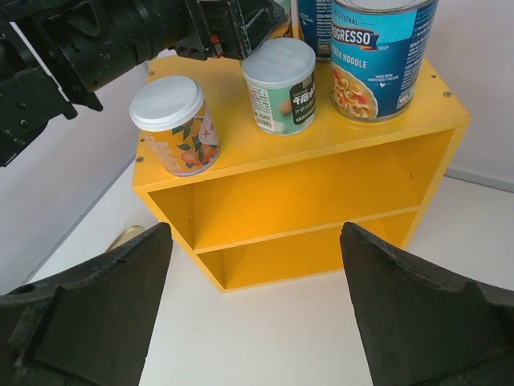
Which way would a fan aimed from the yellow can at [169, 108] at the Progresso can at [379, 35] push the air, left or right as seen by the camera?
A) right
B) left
A
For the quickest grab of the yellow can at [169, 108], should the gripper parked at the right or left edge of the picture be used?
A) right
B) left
B
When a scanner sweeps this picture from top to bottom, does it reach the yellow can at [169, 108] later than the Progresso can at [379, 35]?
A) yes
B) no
A
